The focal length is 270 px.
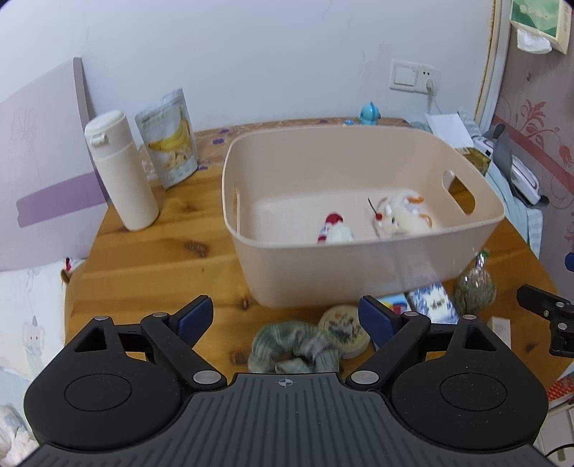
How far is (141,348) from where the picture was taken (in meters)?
0.086

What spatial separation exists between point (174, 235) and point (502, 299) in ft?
1.559

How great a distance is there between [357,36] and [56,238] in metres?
0.990

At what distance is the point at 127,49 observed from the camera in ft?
1.380

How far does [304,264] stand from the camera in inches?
8.11

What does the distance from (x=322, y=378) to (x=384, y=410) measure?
0.018 meters

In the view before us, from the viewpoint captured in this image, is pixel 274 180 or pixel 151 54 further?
pixel 151 54

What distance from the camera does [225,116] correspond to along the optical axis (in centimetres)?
61.1

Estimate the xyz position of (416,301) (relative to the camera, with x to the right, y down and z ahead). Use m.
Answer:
(0.141, 0.072, 0.259)

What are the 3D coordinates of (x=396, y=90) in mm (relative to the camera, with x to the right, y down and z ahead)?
(314, -410, 630)

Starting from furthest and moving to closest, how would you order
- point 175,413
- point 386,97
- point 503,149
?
point 386,97 > point 503,149 > point 175,413

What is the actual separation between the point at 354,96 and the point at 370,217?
0.436 m

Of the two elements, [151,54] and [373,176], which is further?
[151,54]

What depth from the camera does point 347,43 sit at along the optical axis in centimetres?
52.2

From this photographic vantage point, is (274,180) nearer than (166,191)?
Yes

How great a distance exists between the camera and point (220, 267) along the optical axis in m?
0.325

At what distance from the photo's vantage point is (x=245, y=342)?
25.7cm

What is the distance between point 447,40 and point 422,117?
0.912ft

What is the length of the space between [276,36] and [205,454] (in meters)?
0.671

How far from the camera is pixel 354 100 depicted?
2.103ft

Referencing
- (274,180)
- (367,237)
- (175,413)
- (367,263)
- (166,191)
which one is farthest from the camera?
(166,191)

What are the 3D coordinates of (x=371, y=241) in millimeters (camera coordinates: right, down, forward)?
(62, 5, 189)

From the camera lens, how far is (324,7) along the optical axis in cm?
44.7
